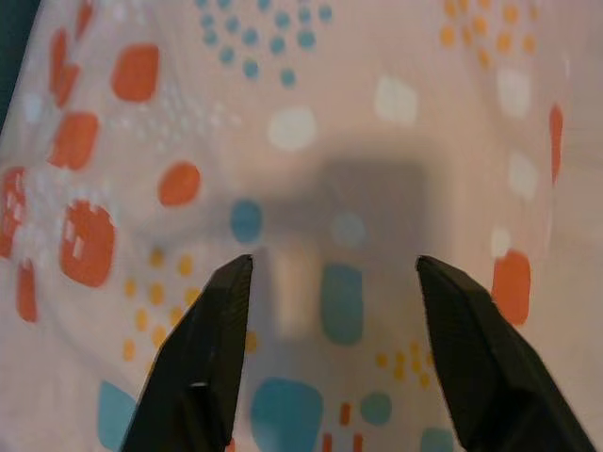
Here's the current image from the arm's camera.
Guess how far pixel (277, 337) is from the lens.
13.3 centimeters
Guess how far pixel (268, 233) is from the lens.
13.8 centimeters
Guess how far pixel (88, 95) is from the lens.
17.3 centimeters
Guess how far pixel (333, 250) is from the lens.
13.7 centimeters
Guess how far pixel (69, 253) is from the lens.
15.9 centimeters
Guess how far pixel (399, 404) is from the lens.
13.2 centimeters
